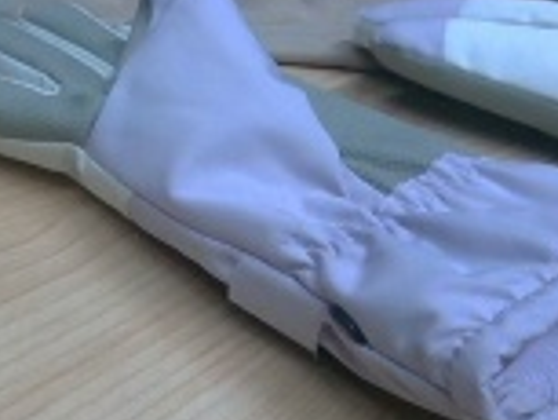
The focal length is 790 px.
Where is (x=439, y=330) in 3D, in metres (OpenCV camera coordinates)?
(0.031, 0.024, 0.161)

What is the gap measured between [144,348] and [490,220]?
0.084 m

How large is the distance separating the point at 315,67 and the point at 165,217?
170 millimetres

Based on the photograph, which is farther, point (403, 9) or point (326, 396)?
point (403, 9)

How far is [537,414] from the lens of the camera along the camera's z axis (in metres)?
0.168

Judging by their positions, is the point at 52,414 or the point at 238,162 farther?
the point at 238,162

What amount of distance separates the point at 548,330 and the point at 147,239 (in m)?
0.112

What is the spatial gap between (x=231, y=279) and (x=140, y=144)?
50 mm

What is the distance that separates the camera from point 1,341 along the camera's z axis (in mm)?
180

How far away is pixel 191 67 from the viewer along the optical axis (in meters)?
0.228

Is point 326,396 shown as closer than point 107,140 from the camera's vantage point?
Yes

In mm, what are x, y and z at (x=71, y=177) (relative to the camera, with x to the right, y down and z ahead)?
(-67, -11, 250)

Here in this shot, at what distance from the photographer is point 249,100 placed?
0.720ft

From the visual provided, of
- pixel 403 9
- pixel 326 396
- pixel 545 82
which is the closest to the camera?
pixel 326 396

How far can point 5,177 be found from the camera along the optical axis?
0.246 m

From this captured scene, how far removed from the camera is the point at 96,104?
0.786 ft

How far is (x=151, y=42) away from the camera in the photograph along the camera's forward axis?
0.235m

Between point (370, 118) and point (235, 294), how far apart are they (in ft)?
0.326

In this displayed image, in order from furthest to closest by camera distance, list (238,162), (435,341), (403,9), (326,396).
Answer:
(403,9)
(238,162)
(326,396)
(435,341)

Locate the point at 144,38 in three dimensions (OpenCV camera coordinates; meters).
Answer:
(-0.041, -0.050, 0.237)

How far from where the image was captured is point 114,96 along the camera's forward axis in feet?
0.756

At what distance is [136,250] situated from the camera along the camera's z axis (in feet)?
0.730
